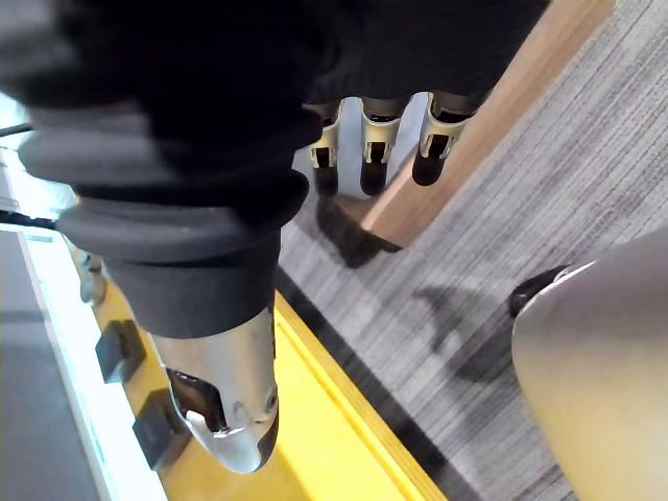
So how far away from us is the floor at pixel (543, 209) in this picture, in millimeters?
532 mm
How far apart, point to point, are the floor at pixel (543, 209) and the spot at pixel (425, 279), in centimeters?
22.8 cm
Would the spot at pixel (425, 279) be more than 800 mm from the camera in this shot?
No
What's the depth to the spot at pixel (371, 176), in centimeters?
16.7 cm
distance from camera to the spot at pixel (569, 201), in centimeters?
51.4 cm
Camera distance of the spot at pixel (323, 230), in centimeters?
76.9 cm
